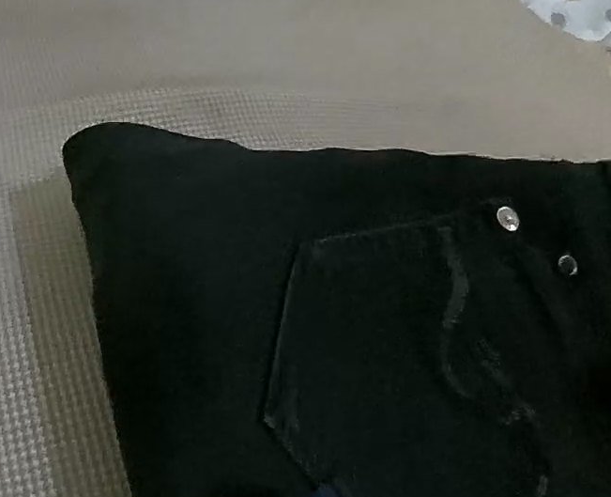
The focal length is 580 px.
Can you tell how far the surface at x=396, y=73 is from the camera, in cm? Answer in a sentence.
The camera is separated from the surface at x=396, y=73 by 38.2 cm.

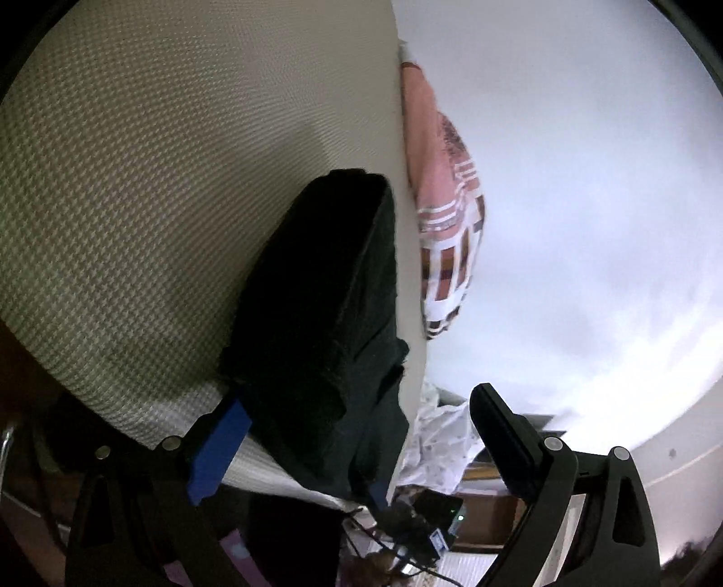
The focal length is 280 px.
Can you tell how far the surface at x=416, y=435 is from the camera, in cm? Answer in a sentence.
The camera is separated from the surface at x=416, y=435 by 123.0 cm.

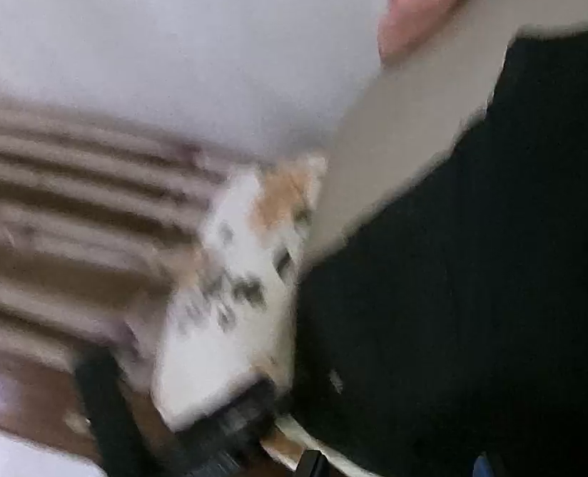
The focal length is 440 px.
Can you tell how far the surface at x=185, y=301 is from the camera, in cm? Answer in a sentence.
The camera is separated from the surface at x=185, y=301 by 97.3 cm.

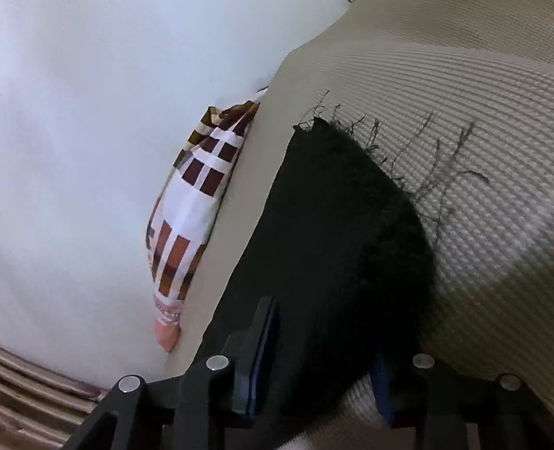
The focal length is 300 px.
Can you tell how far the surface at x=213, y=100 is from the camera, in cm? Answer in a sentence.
The camera is separated from the surface at x=213, y=100 by 66.0 cm.

